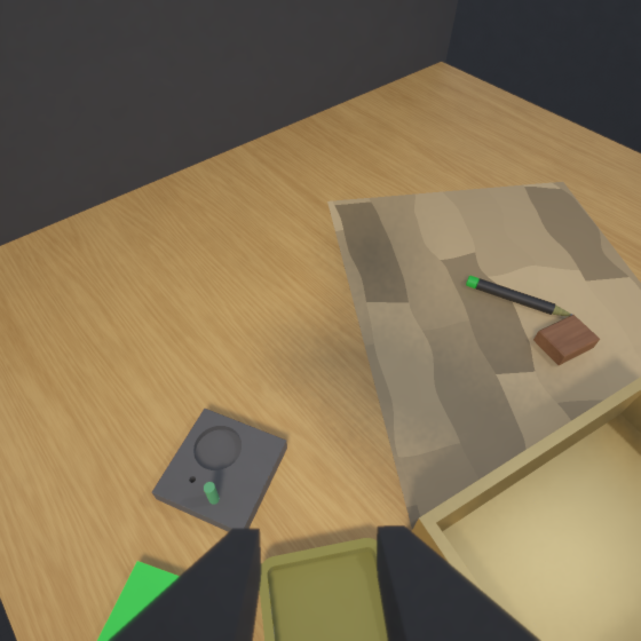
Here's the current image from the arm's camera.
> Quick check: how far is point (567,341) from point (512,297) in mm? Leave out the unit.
69
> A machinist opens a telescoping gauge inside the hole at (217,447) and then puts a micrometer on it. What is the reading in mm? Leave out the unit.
36
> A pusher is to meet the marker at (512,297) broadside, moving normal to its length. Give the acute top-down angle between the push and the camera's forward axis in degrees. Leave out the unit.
26
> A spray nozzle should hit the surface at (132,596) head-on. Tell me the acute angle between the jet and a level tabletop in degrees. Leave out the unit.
90
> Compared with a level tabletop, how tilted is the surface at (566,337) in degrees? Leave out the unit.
0
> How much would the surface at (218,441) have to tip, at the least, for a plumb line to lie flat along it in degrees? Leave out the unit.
90
